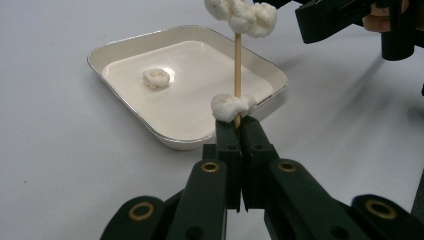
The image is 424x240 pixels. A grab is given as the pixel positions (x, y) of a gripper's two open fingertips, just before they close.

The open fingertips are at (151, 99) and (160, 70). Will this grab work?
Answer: Yes

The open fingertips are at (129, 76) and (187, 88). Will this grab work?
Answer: Yes

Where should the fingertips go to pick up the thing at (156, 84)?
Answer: [[131, 83], [181, 83]]

